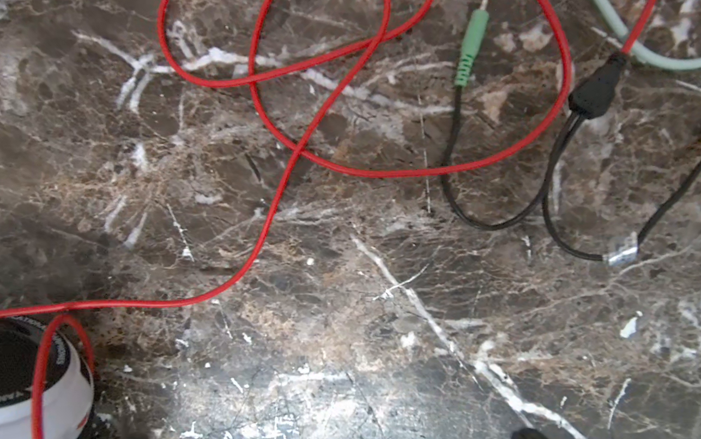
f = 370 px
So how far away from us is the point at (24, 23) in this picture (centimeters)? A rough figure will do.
Somewhere near 21 cm.
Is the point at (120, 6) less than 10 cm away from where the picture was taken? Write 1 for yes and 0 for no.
0
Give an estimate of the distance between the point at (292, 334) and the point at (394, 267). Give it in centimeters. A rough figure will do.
Estimated: 7 cm.
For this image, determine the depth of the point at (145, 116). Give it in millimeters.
It's 210 mm away.
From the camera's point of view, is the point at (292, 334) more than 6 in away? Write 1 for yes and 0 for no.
1
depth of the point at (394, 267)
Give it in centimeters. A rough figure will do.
Maybe 20 cm.
